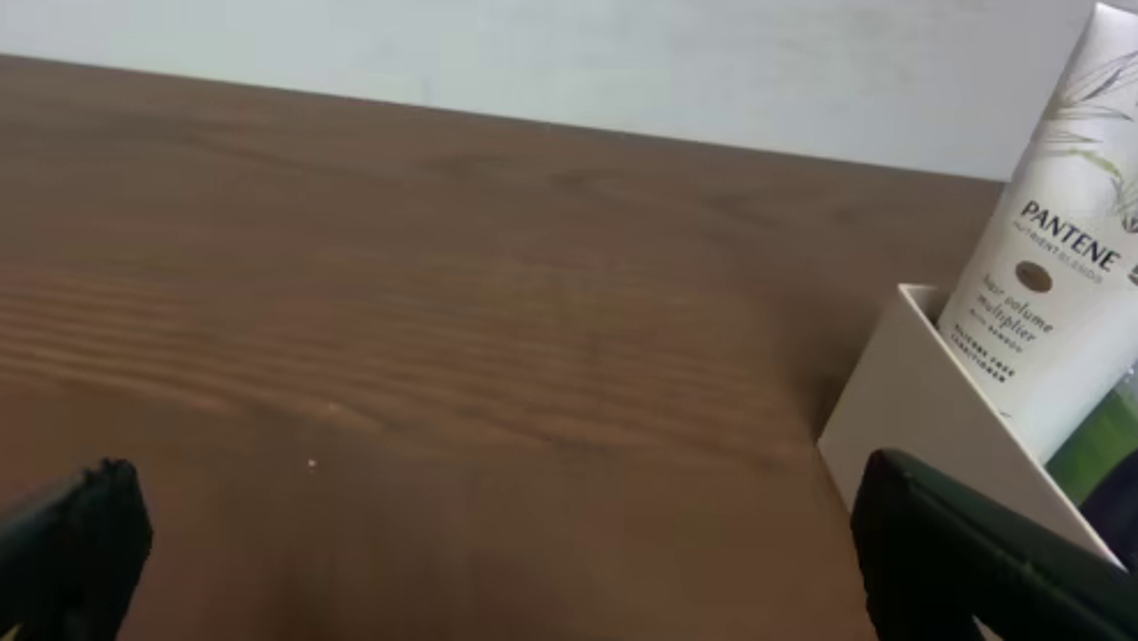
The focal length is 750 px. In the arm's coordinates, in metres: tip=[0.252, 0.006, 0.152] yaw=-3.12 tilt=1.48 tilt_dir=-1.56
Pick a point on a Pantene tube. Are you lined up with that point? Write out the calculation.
Pantene tube: pixel (1090, 238)
Going straight down, the gripper lands: below the picture
Gap right in the picture ≈ 0.186 m
Gap up in the picture ≈ 0.124 m
Picture right, in the arm's axes = (cos(yaw), sin(yaw)) = (cos(-3.12), sin(-3.12)) = (-1.000, -0.022)
Picture up, in the arm's axes = (-sin(yaw), cos(yaw)) = (0.022, -1.000)
Move = gap right × picture right + gap up × picture up = 0.186 × (-1.000, -0.022) + 0.124 × (0.022, -1.000) = (-0.183, -0.128) m
Goal = tip + move = (0.252, 0.006) + (-0.183, -0.128) = (0.069, -0.122) m
Length of the move = √((-0.183)² + (-0.128)²) = 0.223 m
Lined up (within 0.02 m)? 0.223 ≥ 0.02, so no
